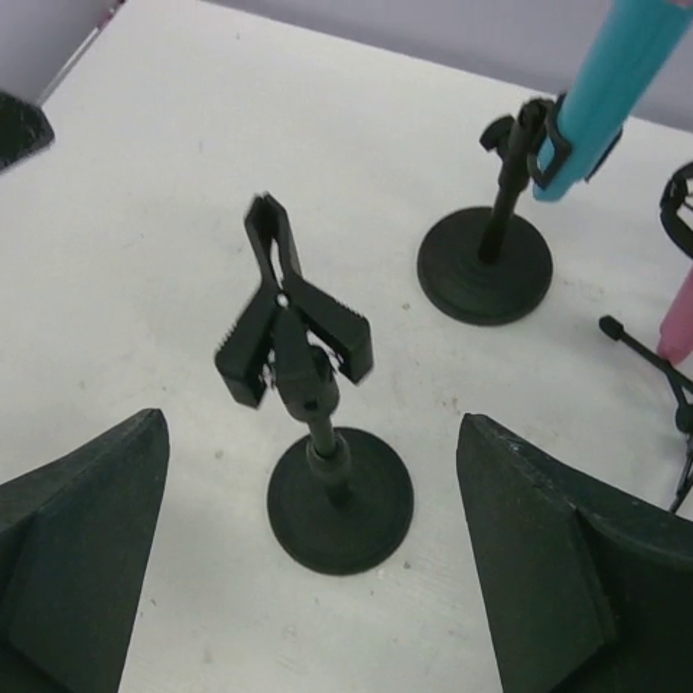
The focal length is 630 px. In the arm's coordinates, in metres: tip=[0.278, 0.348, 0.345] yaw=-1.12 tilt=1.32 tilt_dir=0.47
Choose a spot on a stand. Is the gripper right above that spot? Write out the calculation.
Stand: pixel (338, 547)
Spot straight below the gripper: (358, 570)
Error right in the image ~ -0.014 m
Error up in the image ~ 0.015 m
Image right, in the arm's axes = (cos(yaw), sin(yaw)) = (cos(-1.12), sin(-1.12)) = (0.436, -0.900)
Image up, in the arm's axes = (-sin(yaw), cos(yaw)) = (0.900, 0.436)
Move = error right * image right + error up * image up = -0.014 * (0.436, -0.900) + 0.015 * (0.900, 0.436) = (0.007, 0.019) m
Target = tip + move = (0.278, 0.348) + (0.007, 0.019) = (0.285, 0.367) m
Distance to move = sqrt(0.007**2 + 0.019**2) = 0.02025 m
Lined up (within 0.02 m)? 0.02025 >= 0.02, so no
